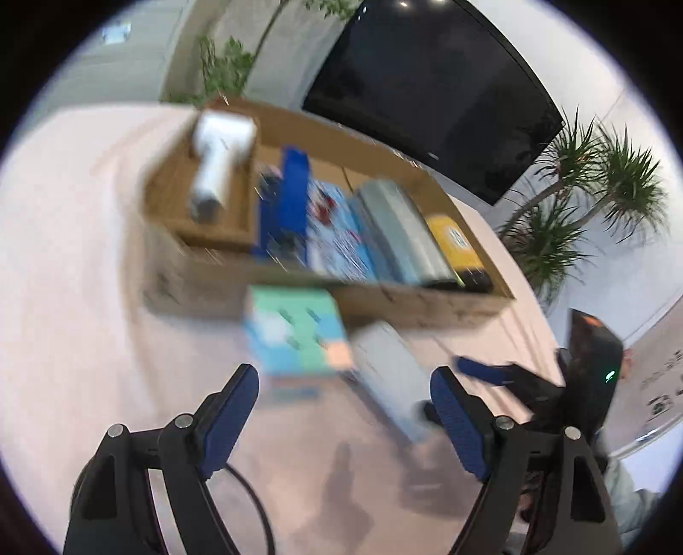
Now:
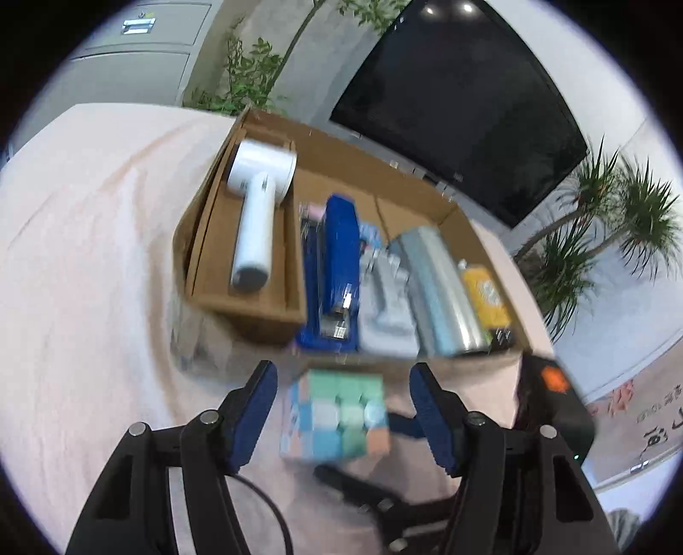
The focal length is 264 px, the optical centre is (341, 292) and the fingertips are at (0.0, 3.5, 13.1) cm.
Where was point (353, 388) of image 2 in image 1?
[306, 303]
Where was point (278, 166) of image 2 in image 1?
[238, 132]
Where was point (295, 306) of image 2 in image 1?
[245, 229]
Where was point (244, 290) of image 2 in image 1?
[201, 219]
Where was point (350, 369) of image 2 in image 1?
[301, 285]
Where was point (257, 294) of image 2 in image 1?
[212, 221]
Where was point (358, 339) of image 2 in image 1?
[308, 259]
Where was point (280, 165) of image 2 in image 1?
[240, 131]
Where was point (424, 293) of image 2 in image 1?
[385, 235]
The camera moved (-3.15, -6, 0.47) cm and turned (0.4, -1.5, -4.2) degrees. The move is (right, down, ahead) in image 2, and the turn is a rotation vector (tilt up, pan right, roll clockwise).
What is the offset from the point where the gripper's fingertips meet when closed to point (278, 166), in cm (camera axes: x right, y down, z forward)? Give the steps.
Same point in image 1: (238, 132)
Lens distortion: too large to triangulate
Estimated depth ≈ 23.1 cm
Right of the camera ≈ -6.1 cm
Down from the camera ≈ -12.3 cm
From the fingertips = (right, down, depth) - fingertips = (-6.1, -12.3, 23.1) - (0.0, 3.5, 13.1) = (-6.1, -15.8, 10.0) cm
Between the fingers? no
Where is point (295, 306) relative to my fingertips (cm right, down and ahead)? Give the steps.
Same point in image 1: (245, 229)
Lens distortion: small
With the camera's turn undone = (245, 229) rotated by (-0.4, 1.5, 4.2) degrees = (258, 225)
Disparity in y = 225 - 306 = -81 px
Pixels from centre = 225 - 292 = -67 px
Depth = (focal length * move down - pixels from centre * move ahead) / disparity = (264 * (-6) - (-67) * 0.47) / (-81) = (-1584 - (-31.49)) / (-81) = -1552.51 / (-81) = 19.2 cm
Right of the camera = (x - centre x) * depth / focal length = (295 - 341) * 19.2 / 264 = -3.3 cm
Down from the camera = (y - centre y) * depth / focal length = (306 - 292) * 19.2 / 264 = 1.0 cm
From the fingertips = (right, down, depth) - fingertips = (-3.3, 1.0, 19.2) - (0.0, 3.5, 13.1) = (-3.3, -2.5, 6.1) cm
Between the fingers? no
